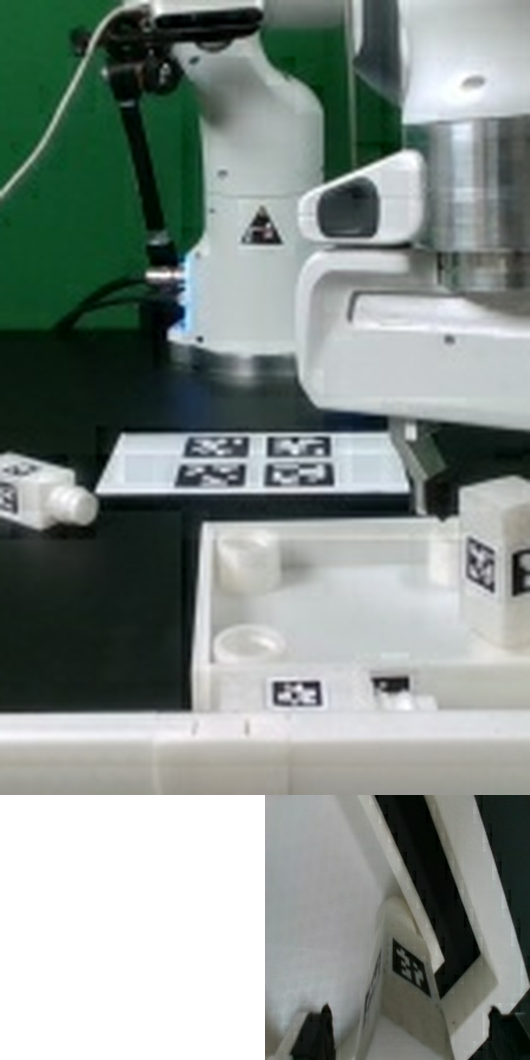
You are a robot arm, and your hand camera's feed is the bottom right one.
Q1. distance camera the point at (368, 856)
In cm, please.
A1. About 14.4 cm from the camera.

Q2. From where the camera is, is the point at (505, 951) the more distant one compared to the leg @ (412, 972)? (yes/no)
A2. Yes

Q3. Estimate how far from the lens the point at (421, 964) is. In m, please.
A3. I'd estimate 0.105 m.

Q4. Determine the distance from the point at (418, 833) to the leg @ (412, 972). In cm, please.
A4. I get 7.3 cm.

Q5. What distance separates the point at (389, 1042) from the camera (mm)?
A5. Somewhere near 68 mm.

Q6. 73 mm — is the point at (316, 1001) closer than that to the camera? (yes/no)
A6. No

